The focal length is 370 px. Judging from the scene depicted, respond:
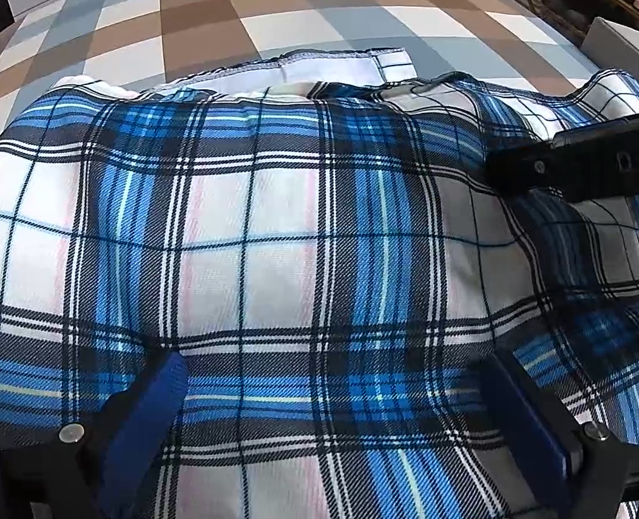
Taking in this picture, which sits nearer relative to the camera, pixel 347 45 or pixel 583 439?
pixel 583 439

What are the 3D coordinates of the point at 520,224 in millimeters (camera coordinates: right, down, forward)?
(81, -14, 136)

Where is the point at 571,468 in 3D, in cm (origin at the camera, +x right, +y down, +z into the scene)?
(5.3, 4.5, 5.7)

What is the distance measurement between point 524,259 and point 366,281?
2.61 inches

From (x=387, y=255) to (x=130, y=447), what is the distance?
0.10 m

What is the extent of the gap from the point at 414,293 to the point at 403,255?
1.3cm

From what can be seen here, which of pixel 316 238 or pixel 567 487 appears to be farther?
pixel 316 238

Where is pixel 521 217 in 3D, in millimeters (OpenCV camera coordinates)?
(82, -17, 137)

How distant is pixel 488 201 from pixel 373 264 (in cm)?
5.7

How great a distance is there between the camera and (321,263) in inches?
4.74

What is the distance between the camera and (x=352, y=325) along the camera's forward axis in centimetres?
12.0

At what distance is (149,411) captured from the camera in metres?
0.09

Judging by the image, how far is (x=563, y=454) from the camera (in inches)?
2.41

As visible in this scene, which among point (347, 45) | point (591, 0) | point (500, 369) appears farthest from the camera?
point (591, 0)

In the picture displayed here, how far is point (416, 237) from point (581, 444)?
0.280 ft

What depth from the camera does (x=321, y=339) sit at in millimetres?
119

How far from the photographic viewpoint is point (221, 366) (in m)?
0.12

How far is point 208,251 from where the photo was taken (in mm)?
119

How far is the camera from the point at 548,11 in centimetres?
96.3

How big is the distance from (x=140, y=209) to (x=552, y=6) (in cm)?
154.9

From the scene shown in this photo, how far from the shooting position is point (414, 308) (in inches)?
4.82

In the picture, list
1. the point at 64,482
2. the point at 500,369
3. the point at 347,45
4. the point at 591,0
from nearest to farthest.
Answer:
the point at 64,482 < the point at 500,369 < the point at 347,45 < the point at 591,0

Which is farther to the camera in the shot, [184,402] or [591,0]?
[591,0]
